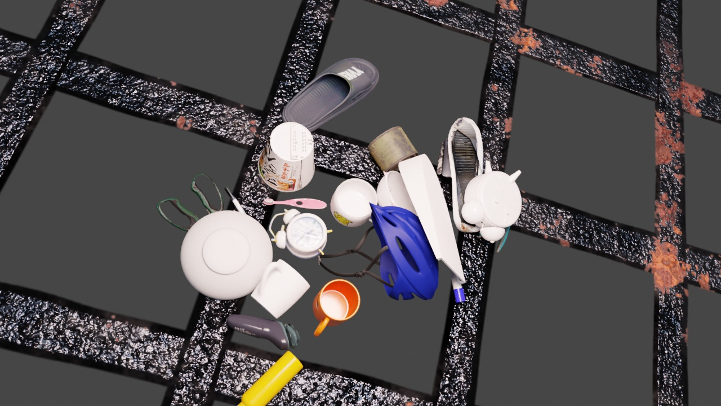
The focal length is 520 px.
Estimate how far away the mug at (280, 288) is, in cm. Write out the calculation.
Edge pixels: (295, 269), (262, 306)
Real span ≈ 9.5 cm
Apparent span = √((295 − 262)² + (306 − 269)²) = 50 px
Distance from the camera = focal length × real span ÷ apparent span = 520 × 9.5 ÷ 50 = 98.8 cm
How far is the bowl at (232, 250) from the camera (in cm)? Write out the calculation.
Edge pixels: (180, 255), (272, 255)
Real span ≈ 17.8 cm
Apparent span = 272 − 180 = 92 px
Distance from the camera = focal length × real span ÷ apparent span = 520 × 17.8 ÷ 92 = 100.6 cm
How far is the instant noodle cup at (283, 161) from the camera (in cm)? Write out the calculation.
Edge pixels: (286, 122), (286, 192)
Real span ≈ 14.6 cm
Apparent span = 192 − 122 = 70 px
Distance from the camera = focal length × real span ÷ apparent span = 520 × 14.6 ÷ 70 = 108.5 cm
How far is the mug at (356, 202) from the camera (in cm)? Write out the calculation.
Edge pixels: (353, 178), (353, 227)
Real span ≈ 10.5 cm
Apparent span = 227 − 178 = 49 px
Distance from the camera = focal length × real span ÷ apparent span = 520 × 10.5 ÷ 49 = 111.4 cm
